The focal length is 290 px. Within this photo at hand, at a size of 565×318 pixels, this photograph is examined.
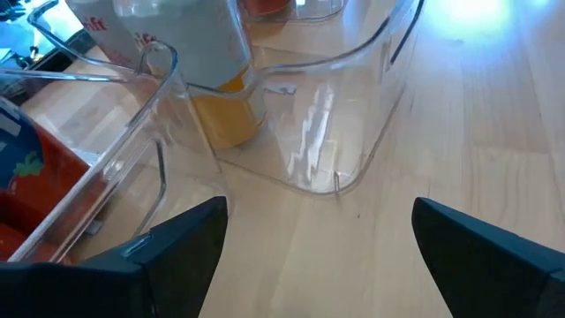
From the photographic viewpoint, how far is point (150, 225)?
20.0 centimetres

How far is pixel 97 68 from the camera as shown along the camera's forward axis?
0.365 m

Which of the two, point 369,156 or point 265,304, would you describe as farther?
point 369,156

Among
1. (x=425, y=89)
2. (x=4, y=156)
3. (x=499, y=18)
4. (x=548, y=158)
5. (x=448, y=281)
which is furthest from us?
(x=499, y=18)

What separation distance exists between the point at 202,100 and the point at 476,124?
0.186 m

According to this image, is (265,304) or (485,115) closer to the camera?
(265,304)

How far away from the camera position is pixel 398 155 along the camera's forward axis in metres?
0.194

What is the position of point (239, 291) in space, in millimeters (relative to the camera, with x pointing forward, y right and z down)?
(160, -26, 72)

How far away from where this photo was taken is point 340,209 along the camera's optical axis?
178mm

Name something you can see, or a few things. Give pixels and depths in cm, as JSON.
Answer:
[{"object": "pale can", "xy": [191, 53], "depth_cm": 15.5}]

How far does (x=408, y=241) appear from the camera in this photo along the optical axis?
158 millimetres

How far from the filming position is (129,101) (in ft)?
0.998

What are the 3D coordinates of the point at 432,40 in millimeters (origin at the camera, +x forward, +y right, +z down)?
(264, 137, -114)

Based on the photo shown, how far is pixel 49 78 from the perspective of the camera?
36.0cm

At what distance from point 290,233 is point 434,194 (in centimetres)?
9.1

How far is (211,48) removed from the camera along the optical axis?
15.7 cm

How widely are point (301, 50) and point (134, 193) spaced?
0.685ft

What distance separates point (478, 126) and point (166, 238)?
8.24 inches
